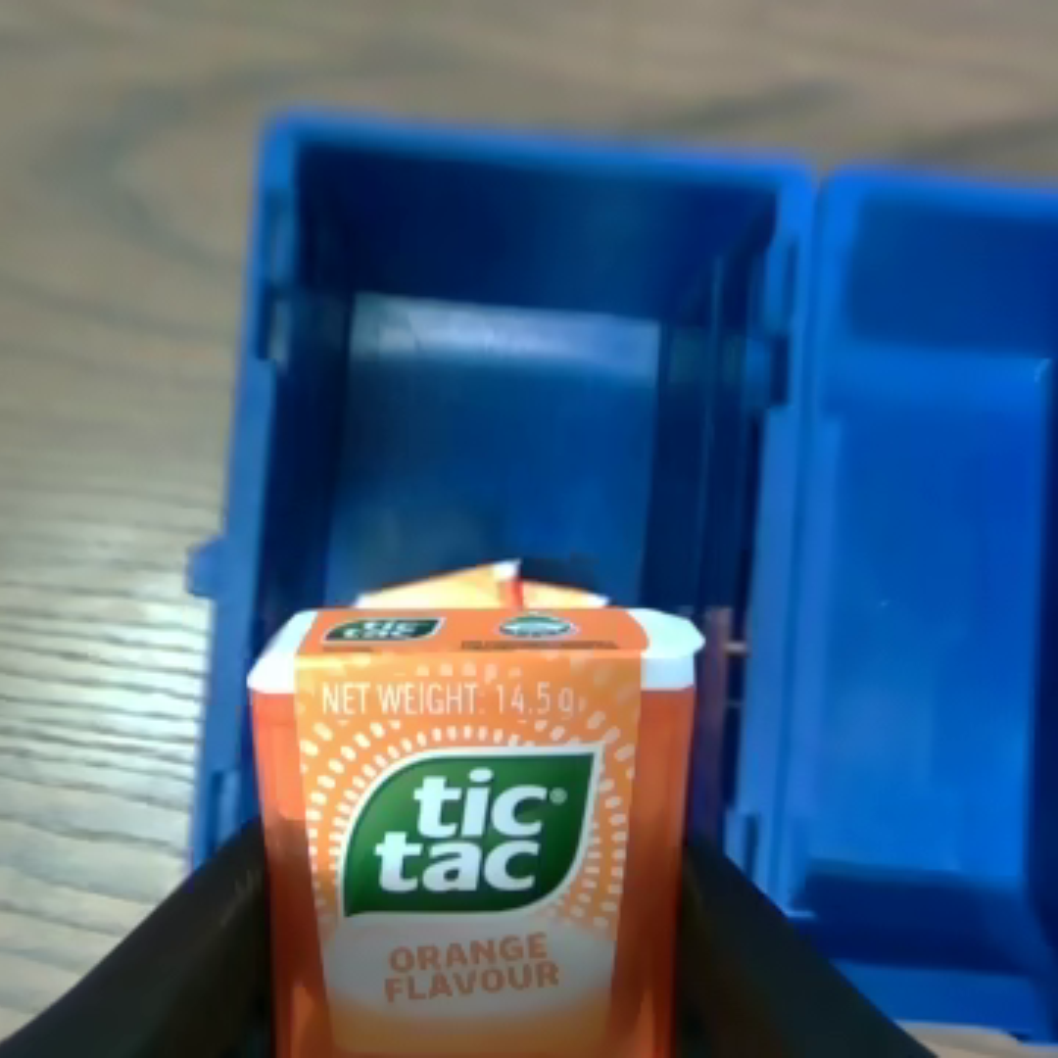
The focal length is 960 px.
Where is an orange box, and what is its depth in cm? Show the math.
Position in the image: (459, 724)
Opposite edges: (268, 833), (680, 833)
Size in the image = 680 − 268 = 412 px
True size ≈ 3.4 cm
Distance = focal length × true size / size in the image = 960 × 3.4 / 412 = 7.9 cm
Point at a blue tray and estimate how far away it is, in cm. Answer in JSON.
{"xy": [962, 430], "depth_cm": 24.5}
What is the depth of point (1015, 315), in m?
0.217
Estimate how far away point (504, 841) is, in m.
0.076
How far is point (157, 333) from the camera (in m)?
0.249
